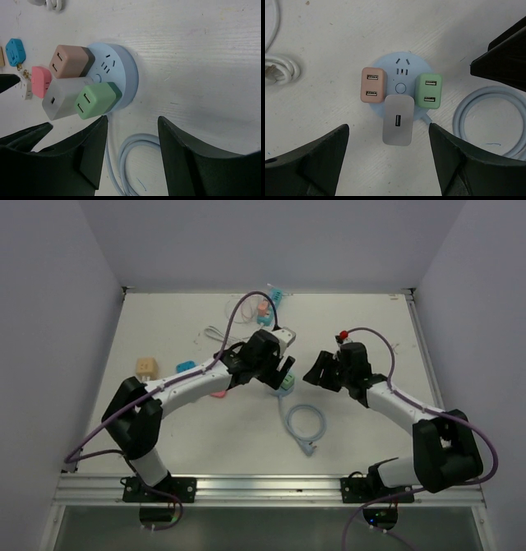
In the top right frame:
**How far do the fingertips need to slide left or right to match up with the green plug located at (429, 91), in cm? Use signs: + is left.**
-4.3

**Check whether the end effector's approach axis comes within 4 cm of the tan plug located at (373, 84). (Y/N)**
Y

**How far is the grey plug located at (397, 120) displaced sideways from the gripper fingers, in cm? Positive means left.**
-0.8

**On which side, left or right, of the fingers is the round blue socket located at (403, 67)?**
right

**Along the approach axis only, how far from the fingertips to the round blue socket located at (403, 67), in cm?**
12.0

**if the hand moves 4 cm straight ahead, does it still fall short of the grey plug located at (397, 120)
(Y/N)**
N

